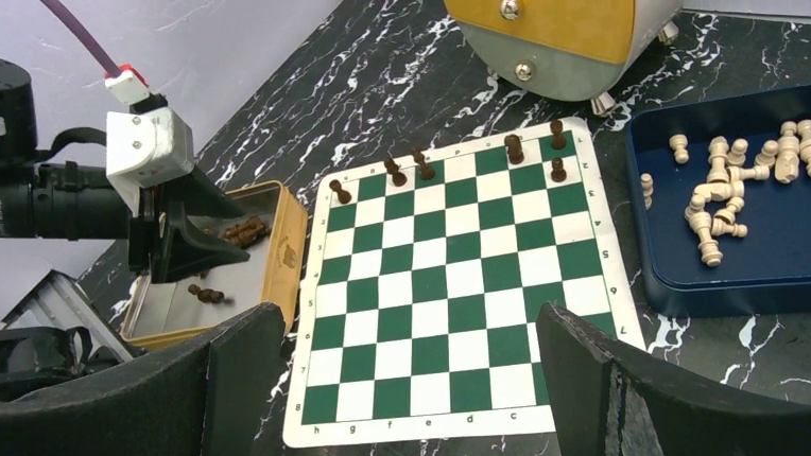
How far must you still advance to be level with the dark brown pawn @ 344,195 (mm)?
=> About 338 millimetres.
How far must you still advance to be level with the chessboard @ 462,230 (mm)?
=> About 255 millimetres.
How far must you still advance to be level with the blue tray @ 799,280 (mm)?
=> About 107 millimetres.
Measure the sideways offset of the blue tray from the jaws. Give it in mm.
=> 267 millimetres to the right.
